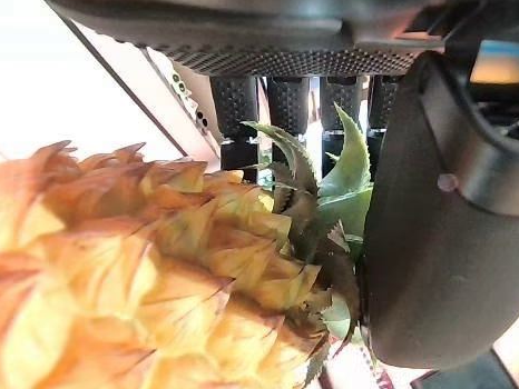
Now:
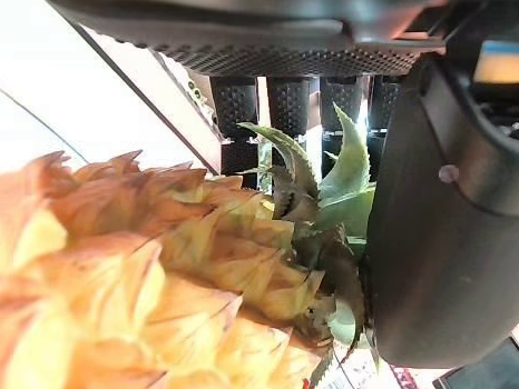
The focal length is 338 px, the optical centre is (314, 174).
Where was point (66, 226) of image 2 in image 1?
moved
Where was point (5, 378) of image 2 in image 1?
moved
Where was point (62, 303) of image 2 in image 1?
moved
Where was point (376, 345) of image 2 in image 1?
on the gripper
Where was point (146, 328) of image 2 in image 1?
moved
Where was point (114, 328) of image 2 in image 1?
moved
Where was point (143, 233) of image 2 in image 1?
moved
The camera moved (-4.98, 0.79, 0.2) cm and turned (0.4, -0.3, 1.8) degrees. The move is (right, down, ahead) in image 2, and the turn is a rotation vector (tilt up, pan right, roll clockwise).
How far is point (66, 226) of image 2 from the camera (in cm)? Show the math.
Match in image 1: it moved, so can't triangulate
Depth by eye ~ 7.2 cm
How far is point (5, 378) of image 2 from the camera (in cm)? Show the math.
Match in image 1: it moved, so can't triangulate
Depth by eye ~ 5.4 cm
